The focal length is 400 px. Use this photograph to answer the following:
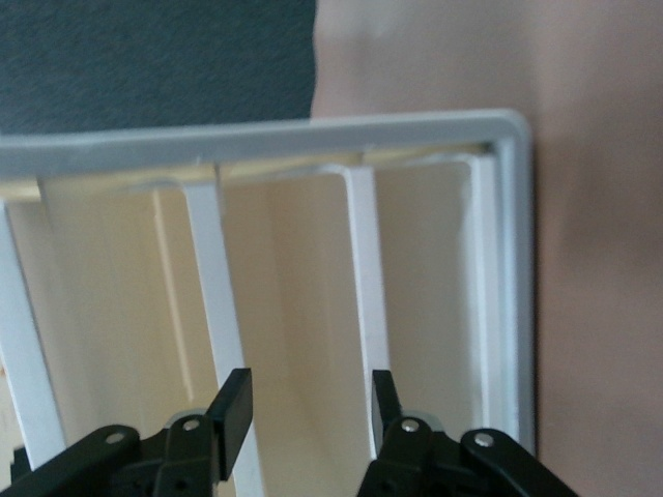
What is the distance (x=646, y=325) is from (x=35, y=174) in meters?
0.230

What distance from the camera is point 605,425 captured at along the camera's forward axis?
17.8 cm

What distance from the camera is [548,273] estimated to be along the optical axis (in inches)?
7.83

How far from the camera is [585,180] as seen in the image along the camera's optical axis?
17.2cm

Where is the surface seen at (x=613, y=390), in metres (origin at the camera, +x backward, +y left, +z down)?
(-0.172, -0.120, 0.060)

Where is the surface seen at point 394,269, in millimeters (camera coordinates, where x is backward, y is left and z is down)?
(-255, -38, 11)

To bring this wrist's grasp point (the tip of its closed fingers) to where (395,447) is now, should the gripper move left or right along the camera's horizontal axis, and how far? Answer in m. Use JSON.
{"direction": "right", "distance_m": 0.026}

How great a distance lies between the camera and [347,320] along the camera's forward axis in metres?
0.203

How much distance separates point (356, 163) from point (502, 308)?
0.108m

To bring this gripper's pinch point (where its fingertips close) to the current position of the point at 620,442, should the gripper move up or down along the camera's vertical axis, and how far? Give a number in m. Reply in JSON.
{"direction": "down", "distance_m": 0.020}

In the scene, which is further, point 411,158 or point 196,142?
point 411,158

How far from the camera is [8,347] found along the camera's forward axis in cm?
13.3

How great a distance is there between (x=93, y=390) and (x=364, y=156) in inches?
5.97

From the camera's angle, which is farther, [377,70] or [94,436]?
[377,70]

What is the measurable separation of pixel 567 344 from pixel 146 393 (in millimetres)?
238

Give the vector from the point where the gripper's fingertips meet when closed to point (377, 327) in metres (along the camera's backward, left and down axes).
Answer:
(-0.022, -0.030, -0.028)

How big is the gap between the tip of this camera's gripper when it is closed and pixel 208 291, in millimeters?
62

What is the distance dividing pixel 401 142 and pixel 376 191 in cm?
2.3

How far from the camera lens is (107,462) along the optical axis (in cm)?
9.8

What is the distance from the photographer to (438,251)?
0.237m

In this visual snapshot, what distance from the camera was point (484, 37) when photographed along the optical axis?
0.221m

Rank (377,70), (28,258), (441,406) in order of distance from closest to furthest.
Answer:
(28,258) → (441,406) → (377,70)

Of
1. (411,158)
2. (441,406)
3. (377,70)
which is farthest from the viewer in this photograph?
(377,70)

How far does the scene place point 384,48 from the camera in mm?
338

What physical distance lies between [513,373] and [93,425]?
0.648 feet

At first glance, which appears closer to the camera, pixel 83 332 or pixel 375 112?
pixel 83 332

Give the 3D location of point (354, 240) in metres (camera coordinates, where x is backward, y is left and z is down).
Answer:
(-0.180, -0.009, -0.005)
